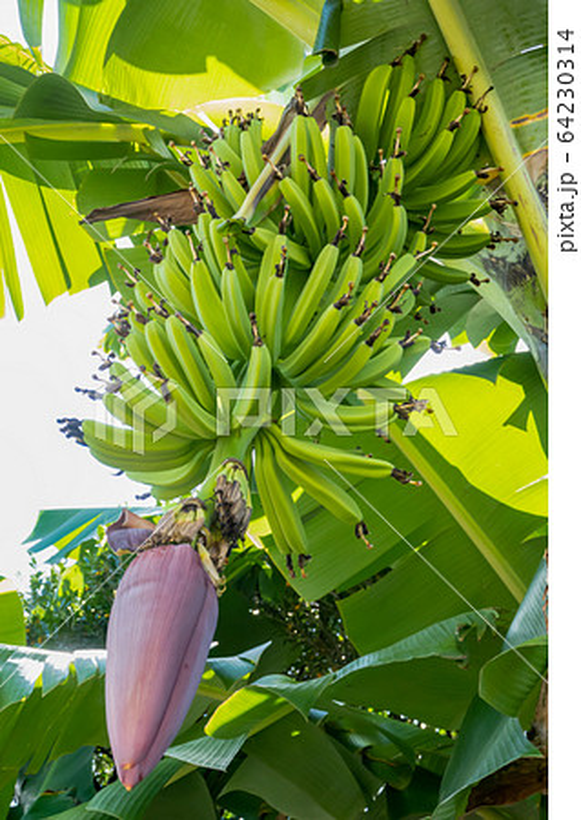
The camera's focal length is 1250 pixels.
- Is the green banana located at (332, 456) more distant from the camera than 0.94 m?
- Yes.
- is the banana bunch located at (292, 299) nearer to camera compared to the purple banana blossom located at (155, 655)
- No.
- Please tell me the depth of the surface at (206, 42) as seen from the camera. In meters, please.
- 2.355 m.
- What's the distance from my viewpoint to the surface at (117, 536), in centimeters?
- 146.8 cm.
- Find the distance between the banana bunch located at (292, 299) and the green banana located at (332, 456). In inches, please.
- 11.6 in.
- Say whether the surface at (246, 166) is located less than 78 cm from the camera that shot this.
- No.
